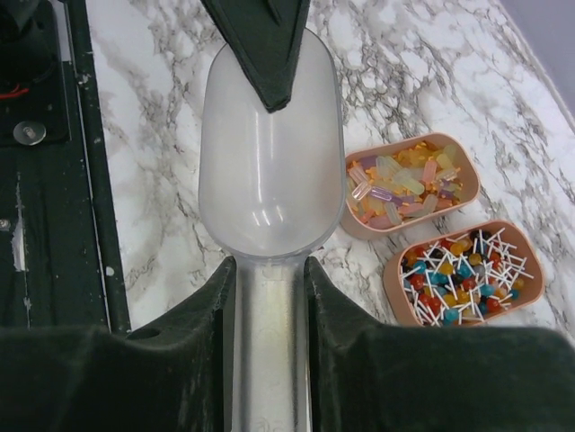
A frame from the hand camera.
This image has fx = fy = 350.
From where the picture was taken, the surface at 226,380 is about 92 mm away.
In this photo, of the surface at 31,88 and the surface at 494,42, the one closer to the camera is the surface at 31,88.
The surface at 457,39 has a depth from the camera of 597 mm.
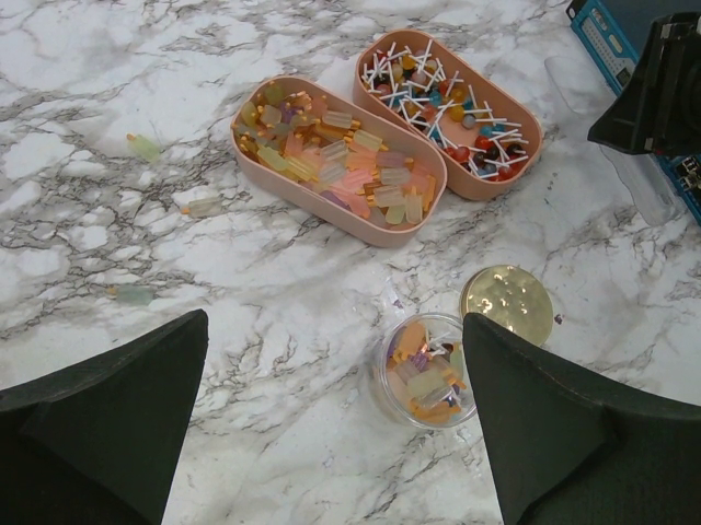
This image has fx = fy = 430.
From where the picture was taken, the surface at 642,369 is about 394 mm away.
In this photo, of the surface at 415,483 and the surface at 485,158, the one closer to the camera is the surface at 415,483.
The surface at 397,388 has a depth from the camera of 318 mm.
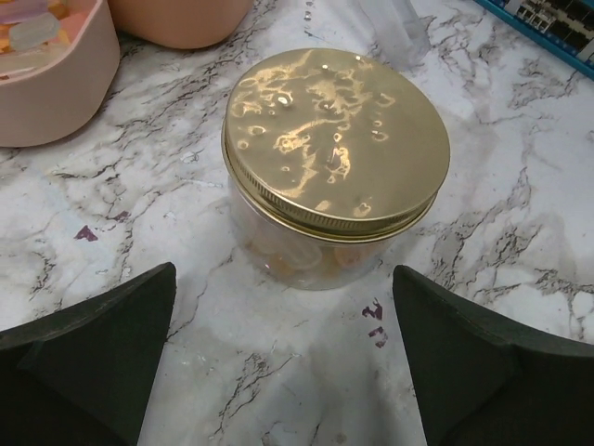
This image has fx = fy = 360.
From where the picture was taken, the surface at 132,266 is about 162 mm away.
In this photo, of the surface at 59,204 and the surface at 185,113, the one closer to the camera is the surface at 59,204.
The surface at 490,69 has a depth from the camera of 268 mm.
